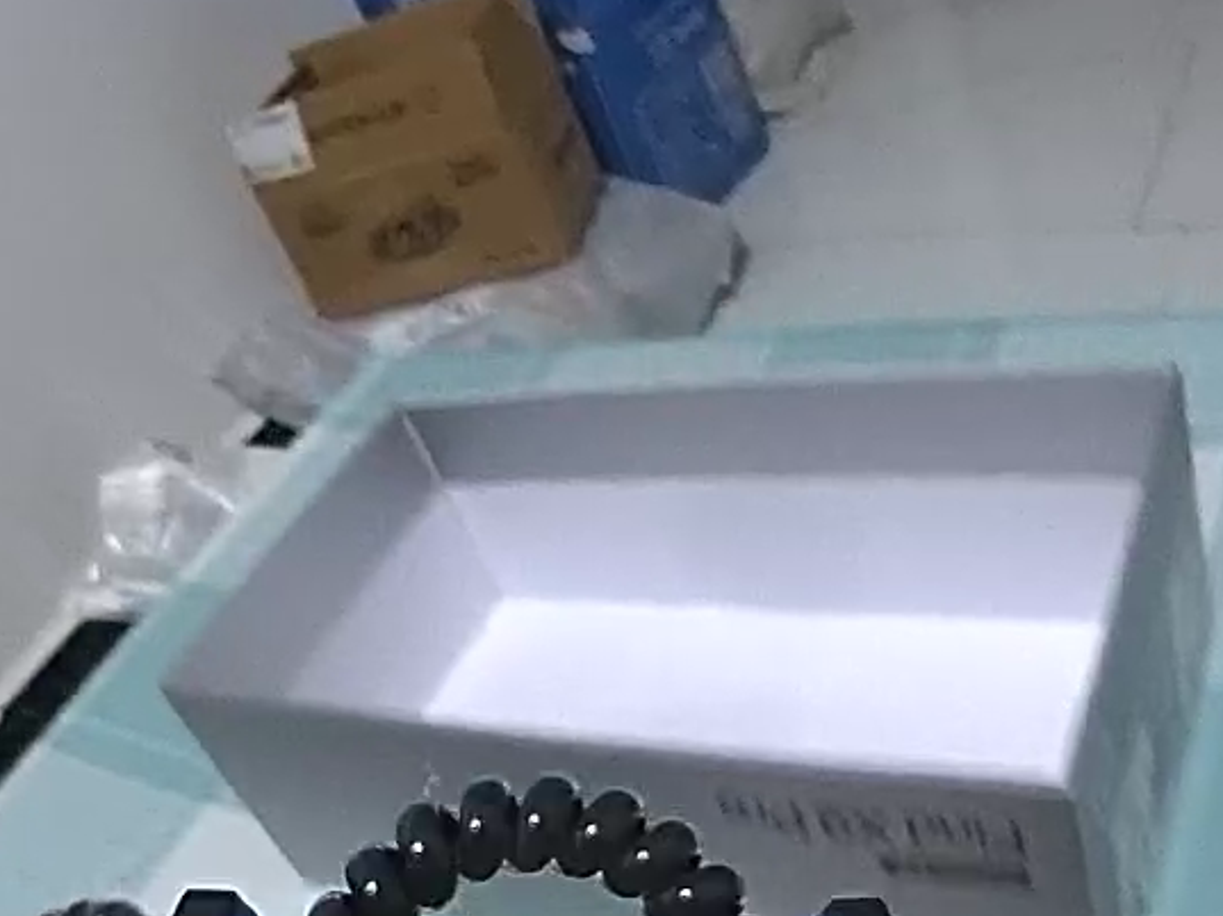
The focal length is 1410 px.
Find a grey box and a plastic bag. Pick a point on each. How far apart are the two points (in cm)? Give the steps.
Grey box: pixel (889, 632), depth ≈ 28.9 cm
Plastic bag: pixel (661, 260), depth ≈ 123.3 cm
Gap in the image plane ≈ 28.8 cm
Depth gap = 123.3 − 28.9 = 94.4 cm
Straight-line distance = √(gap in the image plane² + depth gap²) = √(28.8² + 94.4²) = 98.7 cm
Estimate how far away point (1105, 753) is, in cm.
18.1
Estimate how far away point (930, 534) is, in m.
0.275
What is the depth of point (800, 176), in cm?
145.4
